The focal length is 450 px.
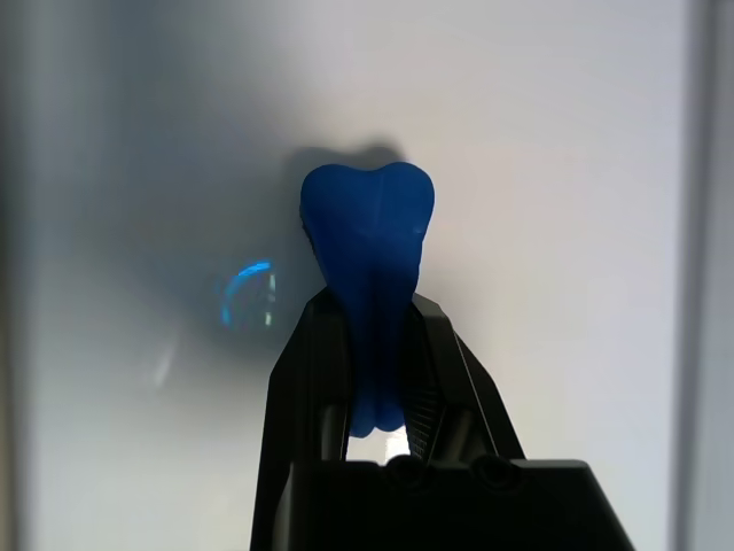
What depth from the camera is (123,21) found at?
12.9 cm

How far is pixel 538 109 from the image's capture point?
0.540 ft

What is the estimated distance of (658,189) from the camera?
18.4 centimetres

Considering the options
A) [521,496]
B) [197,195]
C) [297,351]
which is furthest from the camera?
[197,195]

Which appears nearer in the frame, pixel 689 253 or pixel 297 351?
pixel 297 351

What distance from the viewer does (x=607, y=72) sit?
16.9 centimetres

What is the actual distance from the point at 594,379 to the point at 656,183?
0.281 feet

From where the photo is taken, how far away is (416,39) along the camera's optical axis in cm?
15.0

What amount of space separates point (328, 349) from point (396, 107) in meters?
0.091

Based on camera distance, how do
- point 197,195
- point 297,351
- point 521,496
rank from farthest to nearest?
point 197,195, point 297,351, point 521,496

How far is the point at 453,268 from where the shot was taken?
16.7 cm

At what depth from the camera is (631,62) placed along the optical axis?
0.171 metres

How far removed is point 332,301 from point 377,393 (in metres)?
0.029

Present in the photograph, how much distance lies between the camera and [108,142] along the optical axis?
13.4cm

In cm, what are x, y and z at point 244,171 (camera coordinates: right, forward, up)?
(-3.7, 14.4, 3.3)

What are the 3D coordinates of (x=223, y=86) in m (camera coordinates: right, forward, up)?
(-0.042, 0.138, 0.058)

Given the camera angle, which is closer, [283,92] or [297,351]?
[297,351]

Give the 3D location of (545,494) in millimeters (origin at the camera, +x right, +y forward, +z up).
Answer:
(26, 63, -31)

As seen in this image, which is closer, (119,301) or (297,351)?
(297,351)

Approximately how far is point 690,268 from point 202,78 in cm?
20.7

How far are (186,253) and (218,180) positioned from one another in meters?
0.025

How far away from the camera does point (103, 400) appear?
146mm

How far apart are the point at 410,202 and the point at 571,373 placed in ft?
0.379
